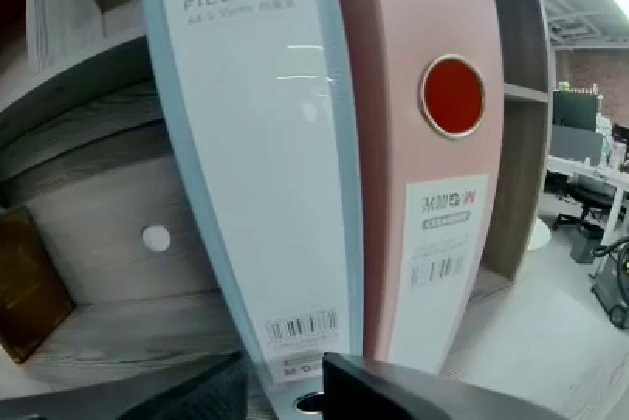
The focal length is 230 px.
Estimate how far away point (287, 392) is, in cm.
11.9
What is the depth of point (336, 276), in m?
0.099
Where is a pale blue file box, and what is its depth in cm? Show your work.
Pixel: (253, 200)
Opposite edges: (185, 182), (357, 147)
Span in the image = √((357 − 185)² + (182 − 147)²) = 176 px
Real span ≈ 5.6 cm
Distance from the camera = focal length × real span ÷ span in the image = 230 × 5.6 ÷ 176 = 7.3 cm
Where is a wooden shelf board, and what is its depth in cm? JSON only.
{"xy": [118, 62], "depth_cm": 15.8}
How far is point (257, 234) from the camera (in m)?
0.079
